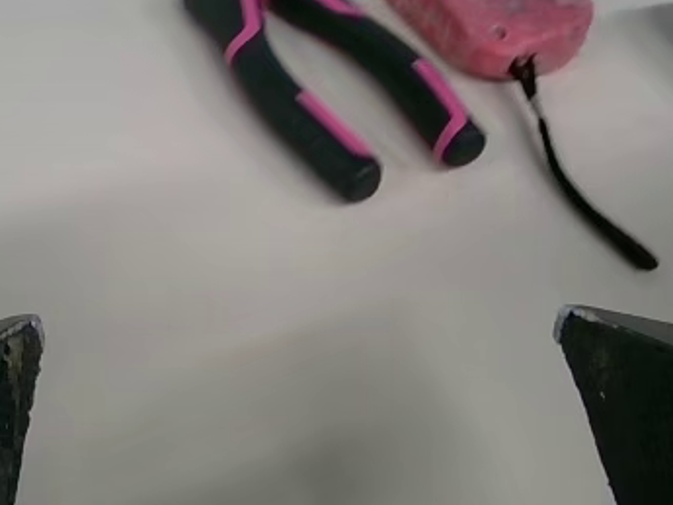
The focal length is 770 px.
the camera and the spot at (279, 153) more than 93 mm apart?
yes

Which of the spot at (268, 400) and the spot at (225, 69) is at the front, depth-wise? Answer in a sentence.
Checking the spot at (268, 400) against the spot at (225, 69), the one with less depth is the spot at (268, 400).

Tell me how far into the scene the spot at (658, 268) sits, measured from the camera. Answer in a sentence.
Along the camera's viewing axis, the spot at (658, 268) is 203 mm out.

